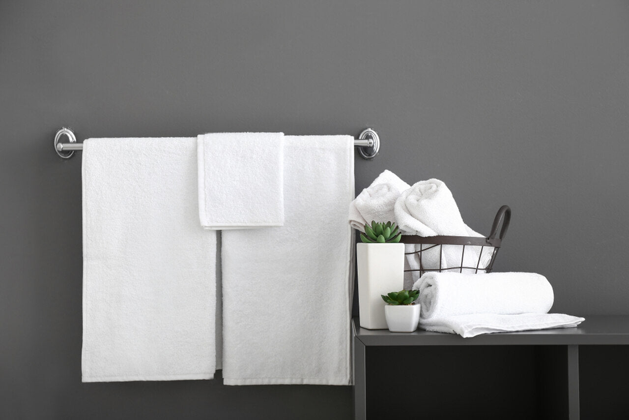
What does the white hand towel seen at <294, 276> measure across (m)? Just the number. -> 0.26
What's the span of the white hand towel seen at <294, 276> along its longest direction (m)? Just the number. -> 0.50
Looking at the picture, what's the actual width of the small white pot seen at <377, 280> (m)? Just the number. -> 0.08
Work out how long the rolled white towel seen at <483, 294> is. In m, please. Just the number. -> 0.24
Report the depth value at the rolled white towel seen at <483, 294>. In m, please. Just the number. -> 1.46
